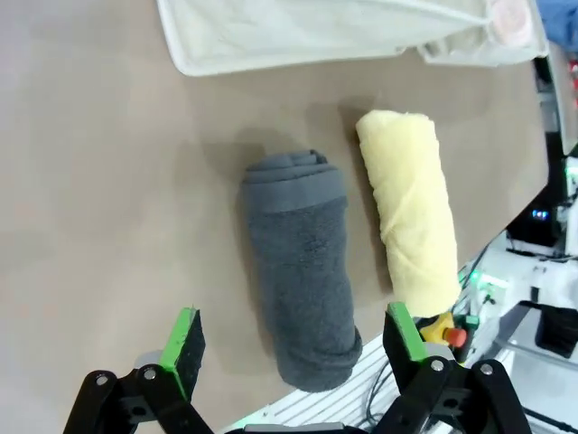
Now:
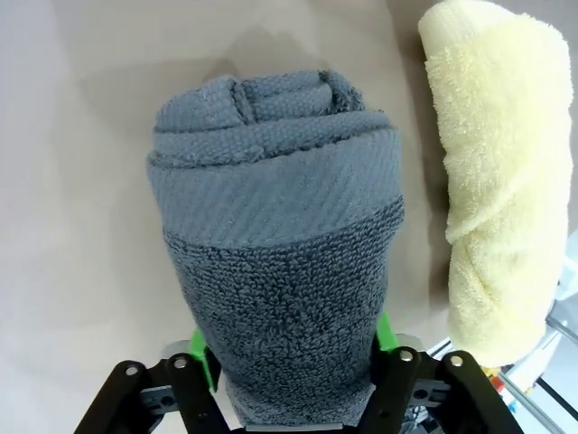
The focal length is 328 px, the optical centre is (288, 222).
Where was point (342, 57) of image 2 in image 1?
[320, 144]
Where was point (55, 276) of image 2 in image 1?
[172, 256]
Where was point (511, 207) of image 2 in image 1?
[410, 207]
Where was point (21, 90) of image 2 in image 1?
[168, 145]
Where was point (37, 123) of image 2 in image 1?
[177, 165]
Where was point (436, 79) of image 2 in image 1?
[365, 151]
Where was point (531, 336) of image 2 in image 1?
[448, 288]
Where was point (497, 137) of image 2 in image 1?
[396, 174]
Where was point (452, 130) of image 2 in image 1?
[374, 175]
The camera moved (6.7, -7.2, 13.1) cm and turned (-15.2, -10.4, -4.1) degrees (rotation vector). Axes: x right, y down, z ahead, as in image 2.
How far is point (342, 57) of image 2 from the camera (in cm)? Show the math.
Same point in image 1: (320, 144)
Lens distortion: too large to triangulate
Depth ≈ 13.7 cm
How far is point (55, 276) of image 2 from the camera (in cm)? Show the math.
Same point in image 1: (172, 256)
Lens distortion: too large to triangulate
Depth ≈ 12.8 cm
